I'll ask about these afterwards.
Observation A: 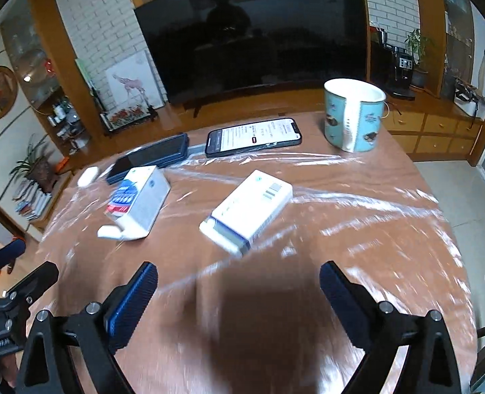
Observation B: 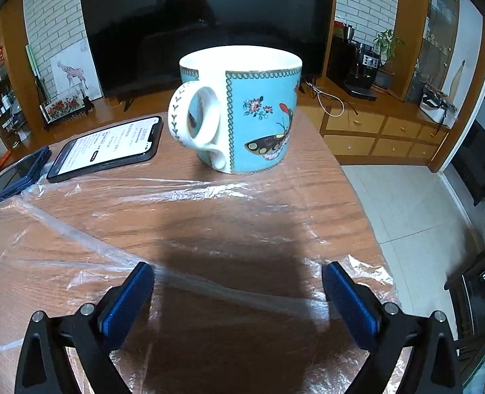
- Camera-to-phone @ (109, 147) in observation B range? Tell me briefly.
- Roughly 18 centimetres from the viewpoint.
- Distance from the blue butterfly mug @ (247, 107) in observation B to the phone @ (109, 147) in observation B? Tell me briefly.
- Close to 15 centimetres.
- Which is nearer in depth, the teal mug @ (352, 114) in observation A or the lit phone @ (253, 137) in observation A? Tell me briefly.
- The teal mug is in front.
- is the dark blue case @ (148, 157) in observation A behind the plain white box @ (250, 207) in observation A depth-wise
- yep
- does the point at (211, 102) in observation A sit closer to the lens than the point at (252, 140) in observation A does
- nope
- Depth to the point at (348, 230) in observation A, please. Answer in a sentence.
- The camera is 19 centimetres from the point at (348, 230) in observation A.
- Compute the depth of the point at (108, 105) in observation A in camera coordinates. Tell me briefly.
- Roughly 137 centimetres from the viewpoint.
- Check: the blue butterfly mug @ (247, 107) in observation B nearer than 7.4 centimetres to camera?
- nope
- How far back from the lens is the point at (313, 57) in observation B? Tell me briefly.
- Depth: 90 centimetres.
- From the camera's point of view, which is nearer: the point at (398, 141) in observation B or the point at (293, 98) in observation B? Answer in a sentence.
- The point at (293, 98) in observation B is nearer the lens.
